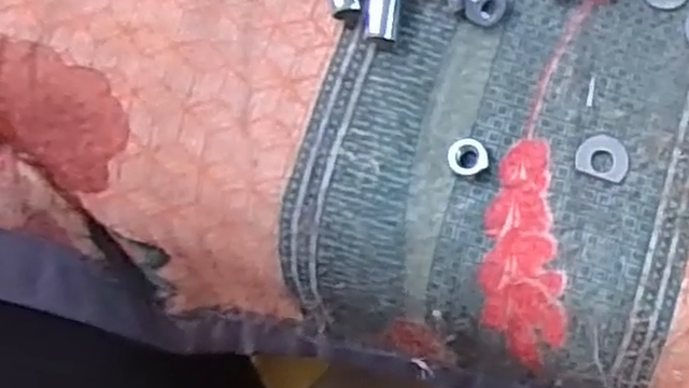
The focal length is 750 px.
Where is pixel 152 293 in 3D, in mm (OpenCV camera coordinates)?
(-73, 40, 340)

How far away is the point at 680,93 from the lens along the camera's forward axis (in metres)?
0.246

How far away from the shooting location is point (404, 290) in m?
0.274

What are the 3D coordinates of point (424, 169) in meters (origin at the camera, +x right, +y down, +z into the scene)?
(0.029, -0.008, 0.266)

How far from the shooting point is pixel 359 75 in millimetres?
274

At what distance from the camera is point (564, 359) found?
0.262 metres

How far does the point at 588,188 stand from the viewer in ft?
0.819

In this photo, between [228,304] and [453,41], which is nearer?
[453,41]

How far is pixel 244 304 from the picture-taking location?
335mm

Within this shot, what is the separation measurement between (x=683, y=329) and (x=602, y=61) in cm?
9.8

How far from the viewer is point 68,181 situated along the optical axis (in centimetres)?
30.9

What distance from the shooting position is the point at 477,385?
324 millimetres

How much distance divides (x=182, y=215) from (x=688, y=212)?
18.1 centimetres

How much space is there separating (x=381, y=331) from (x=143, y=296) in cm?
9.7

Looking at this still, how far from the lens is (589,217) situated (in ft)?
0.813

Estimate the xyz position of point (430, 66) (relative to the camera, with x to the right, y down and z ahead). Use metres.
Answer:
(0.031, -0.046, 0.271)

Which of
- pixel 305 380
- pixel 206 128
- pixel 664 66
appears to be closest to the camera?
pixel 664 66

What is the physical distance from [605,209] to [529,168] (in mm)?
30

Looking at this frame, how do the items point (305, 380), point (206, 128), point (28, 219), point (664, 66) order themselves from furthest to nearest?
point (305, 380), point (28, 219), point (206, 128), point (664, 66)

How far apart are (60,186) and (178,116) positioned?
0.063m

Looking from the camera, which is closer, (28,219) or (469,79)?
(469,79)

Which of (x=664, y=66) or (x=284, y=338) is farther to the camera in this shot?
(x=284, y=338)

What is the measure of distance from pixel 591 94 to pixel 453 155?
0.177ft
